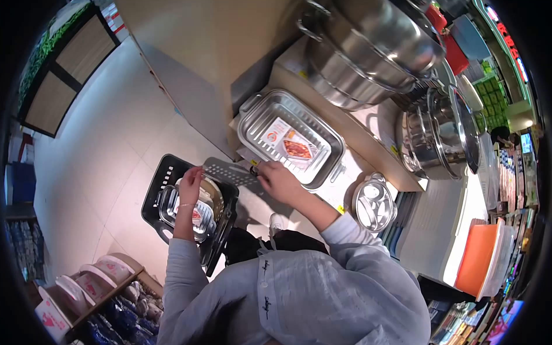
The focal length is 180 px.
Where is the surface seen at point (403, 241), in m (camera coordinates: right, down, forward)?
(0.496, 0.264, 0.530)

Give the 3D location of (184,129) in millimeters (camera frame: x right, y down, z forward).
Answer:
(-680, -326, 1188)

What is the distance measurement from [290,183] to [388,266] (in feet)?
0.88

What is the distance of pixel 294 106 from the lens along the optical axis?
58.7 centimetres

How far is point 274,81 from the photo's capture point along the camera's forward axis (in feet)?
1.79

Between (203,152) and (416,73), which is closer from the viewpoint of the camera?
(416,73)

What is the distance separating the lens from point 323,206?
1.212 ft

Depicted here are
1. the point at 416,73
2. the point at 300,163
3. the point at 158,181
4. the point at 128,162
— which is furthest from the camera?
the point at 128,162

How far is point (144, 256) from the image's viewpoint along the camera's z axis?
1.08 metres

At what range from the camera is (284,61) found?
17.53 inches

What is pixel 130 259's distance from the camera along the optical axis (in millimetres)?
1088

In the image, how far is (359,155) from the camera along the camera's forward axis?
2.085 ft

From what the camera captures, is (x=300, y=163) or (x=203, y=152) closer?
(x=300, y=163)

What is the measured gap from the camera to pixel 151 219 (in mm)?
815

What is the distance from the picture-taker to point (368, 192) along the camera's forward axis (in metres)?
0.59

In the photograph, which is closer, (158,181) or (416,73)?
(416,73)

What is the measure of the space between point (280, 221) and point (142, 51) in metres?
1.35

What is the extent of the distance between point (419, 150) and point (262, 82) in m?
0.60

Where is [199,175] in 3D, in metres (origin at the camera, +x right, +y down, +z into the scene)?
(-0.219, 0.007, 0.483)

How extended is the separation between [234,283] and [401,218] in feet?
2.31

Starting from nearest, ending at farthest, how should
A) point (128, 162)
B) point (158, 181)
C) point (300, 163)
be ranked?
point (300, 163), point (158, 181), point (128, 162)

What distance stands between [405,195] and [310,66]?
684mm

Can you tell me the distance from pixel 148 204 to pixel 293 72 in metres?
0.96
